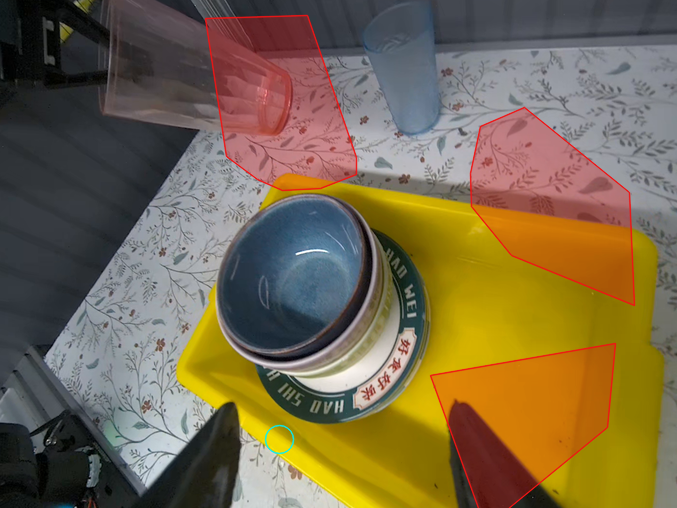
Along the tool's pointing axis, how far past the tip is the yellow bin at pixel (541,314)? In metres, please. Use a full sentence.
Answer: Along the gripper's pointing direction, the yellow bin at pixel (541,314) lies ahead of the fingertips by 0.184 meters.
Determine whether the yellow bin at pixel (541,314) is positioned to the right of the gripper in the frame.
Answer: Yep.
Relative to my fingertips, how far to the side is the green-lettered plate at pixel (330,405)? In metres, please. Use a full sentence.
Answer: In the left-right direction, the green-lettered plate at pixel (330,405) is displaced from the claw by 0.012 meters left.
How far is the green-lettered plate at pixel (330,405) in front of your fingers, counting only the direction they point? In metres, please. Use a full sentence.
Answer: The approach-axis offset between the TCP and the green-lettered plate at pixel (330,405) is 0.148 meters.
